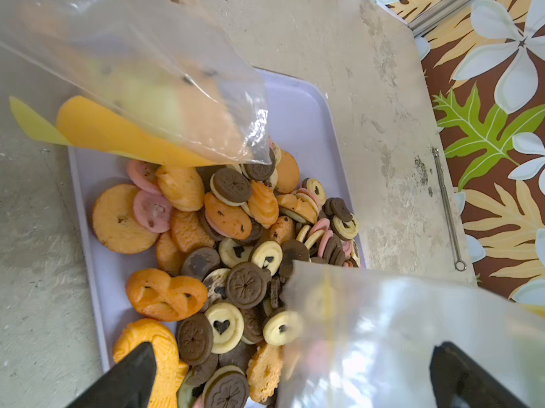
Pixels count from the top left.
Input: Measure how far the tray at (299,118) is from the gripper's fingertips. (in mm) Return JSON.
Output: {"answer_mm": 275}
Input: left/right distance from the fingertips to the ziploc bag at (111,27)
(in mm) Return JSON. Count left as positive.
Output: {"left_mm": 71}
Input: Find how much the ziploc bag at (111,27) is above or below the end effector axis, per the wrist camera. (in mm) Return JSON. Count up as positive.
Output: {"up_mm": 95}
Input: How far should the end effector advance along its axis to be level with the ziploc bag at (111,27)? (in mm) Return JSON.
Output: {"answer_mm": 63}
